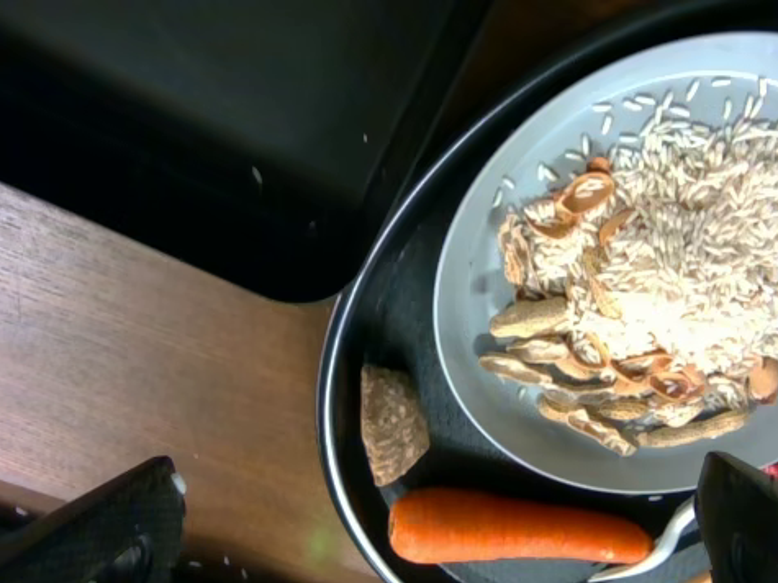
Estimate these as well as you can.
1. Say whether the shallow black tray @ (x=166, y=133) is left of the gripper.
Yes.
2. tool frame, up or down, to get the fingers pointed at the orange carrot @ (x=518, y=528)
Down.
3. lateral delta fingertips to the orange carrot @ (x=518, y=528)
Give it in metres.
Right by 0.035 m.
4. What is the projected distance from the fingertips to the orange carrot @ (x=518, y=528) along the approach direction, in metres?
0.105 m.
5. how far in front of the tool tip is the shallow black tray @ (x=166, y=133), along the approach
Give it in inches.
4.9 in.
